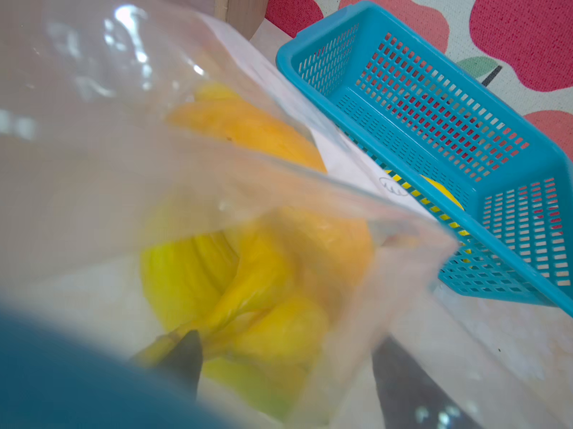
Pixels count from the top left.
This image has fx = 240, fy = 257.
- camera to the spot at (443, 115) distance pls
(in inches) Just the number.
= 14.5
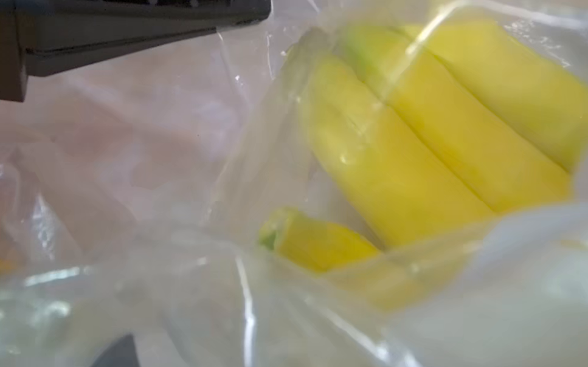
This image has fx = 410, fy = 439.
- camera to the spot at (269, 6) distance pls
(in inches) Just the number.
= 5.4
